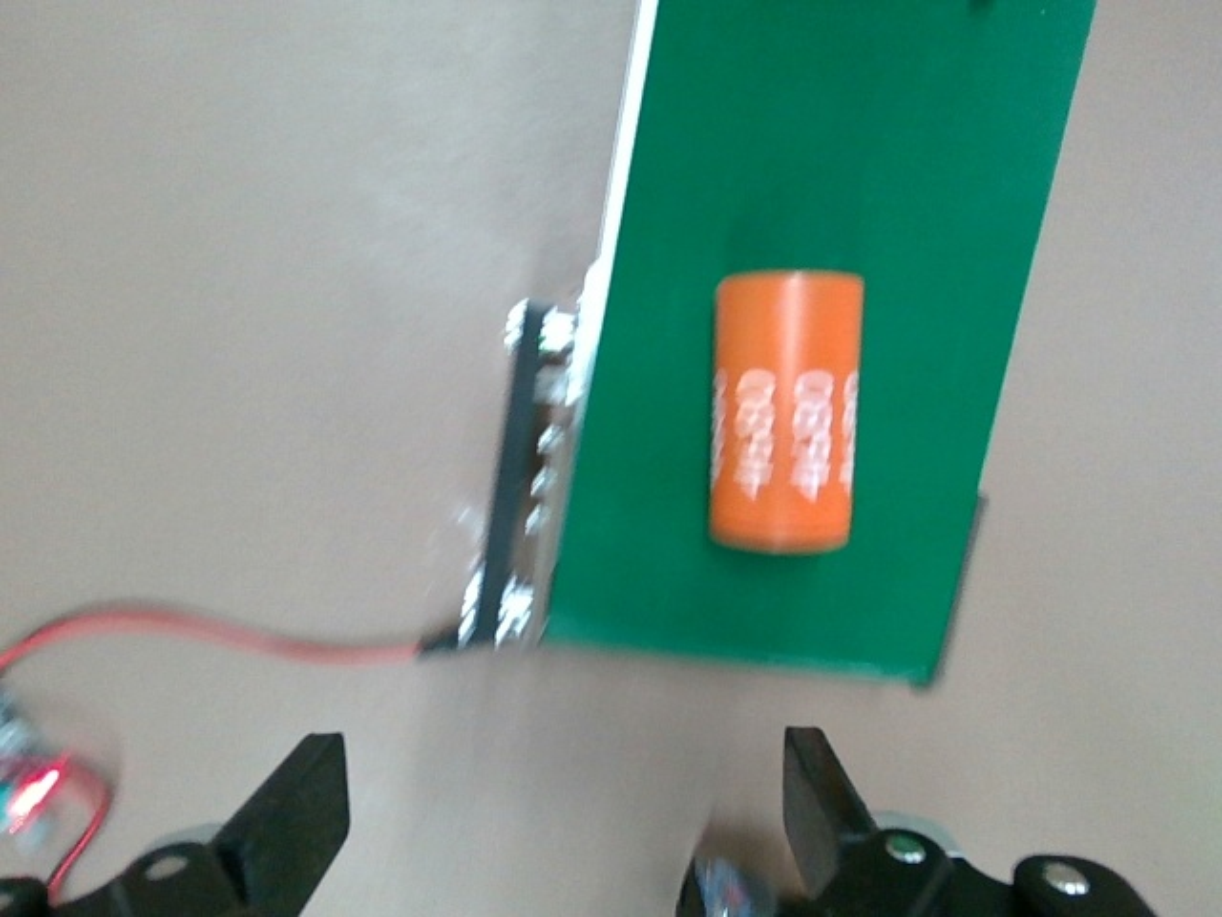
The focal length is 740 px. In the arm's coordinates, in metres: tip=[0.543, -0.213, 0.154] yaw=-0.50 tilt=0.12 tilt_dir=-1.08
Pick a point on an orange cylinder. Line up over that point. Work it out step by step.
Orange cylinder: at (787, 358)
Spot straight below the gripper: (558, 603)
Gap right in the picture ≈ 0.072 m
Gap up in the picture ≈ 0.083 m
Picture right, in the arm's axes = (cos(yaw), sin(yaw)) = (cos(-0.50), sin(-0.50)) = (0.878, -0.479)
Picture up, in the arm's axes = (-sin(yaw), cos(yaw)) = (0.479, 0.878)
Move = gap right × picture right + gap up × picture up = 0.072 × (0.878, -0.479) + 0.083 × (0.479, 0.878) = (0.103, 0.038) m
Goal = tip + move = (0.543, -0.213) + (0.103, 0.038) = (0.646, -0.175) m
Distance to move = √(0.103² + 0.038²) = 0.110 m
Already lined up (within 0.02 m)? 0.110 ≥ 0.02, so no
